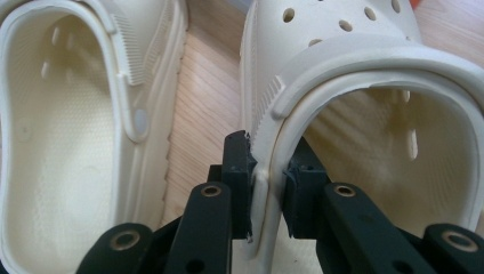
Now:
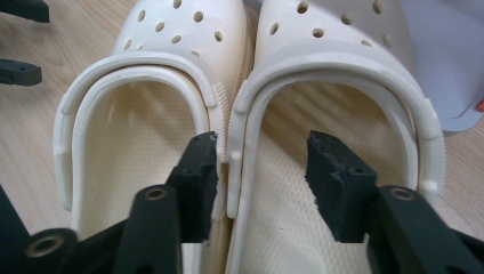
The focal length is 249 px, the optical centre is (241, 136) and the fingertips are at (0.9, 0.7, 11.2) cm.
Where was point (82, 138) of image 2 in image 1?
[4, 73]
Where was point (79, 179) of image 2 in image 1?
[6, 113]
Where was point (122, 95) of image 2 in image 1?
[59, 53]
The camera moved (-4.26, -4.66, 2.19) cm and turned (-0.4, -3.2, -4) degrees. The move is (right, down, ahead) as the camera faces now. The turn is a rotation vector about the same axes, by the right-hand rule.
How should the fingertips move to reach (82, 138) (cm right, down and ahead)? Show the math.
Same point in image 1: (4, 73)
Lens distortion: small
Without the rotation = (4, 73) rotated by (0.4, 3.2, 4) degrees = (33, 59)
Shift in y = 59 - 138 = -79 px
Pixels from centre = 59 - 136 = -77 px
Depth = (focal length * move down - pixels from centre * move ahead) / shift = (249 * (-4.66) - (-77) * 2.19) / (-79) = (-1160.34 - (-168.63)) / (-79) = -991.71 / (-79) = 12.6 cm
Right of the camera = (x - centre x) * depth / focal length = (82 - 241) * 12.6 / 249 = -8.0 cm
Down from the camera = (y - centre y) * depth / focal length = (138 - 136) * 12.6 / 249 = 0.1 cm
Offset = (right, down, depth) - fingertips = (-8.0, 0.1, 12.6) - (0.9, 0.7, 11.2) = (-8.9, -0.6, 1.4) cm
Between the fingers? no
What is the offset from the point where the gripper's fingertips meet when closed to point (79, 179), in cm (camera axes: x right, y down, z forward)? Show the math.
Same point in image 1: (6, 113)
Lens distortion: small
Without the rotation = (6, 113) rotated by (0.4, 3.2, 4) degrees = (33, 97)
Shift in y = 97 - 179 = -82 px
Pixels from centre = 97 - 136 = -39 px
Depth = (focal length * move down - pixels from centre * move ahead) / shift = (249 * (-4.66) - (-39) * 2.19) / (-82) = (-1160.34 - (-85.41)) / (-82) = -1074.93 / (-82) = 13.1 cm
Right of the camera ≈ -8.7 cm
Down from the camera ≈ 2.3 cm
Offset = (right, down, depth) - fingertips = (-8.7, 2.3, 13.1) - (0.9, 0.7, 11.2) = (-9.6, 1.6, 1.9) cm
Between the fingers? no
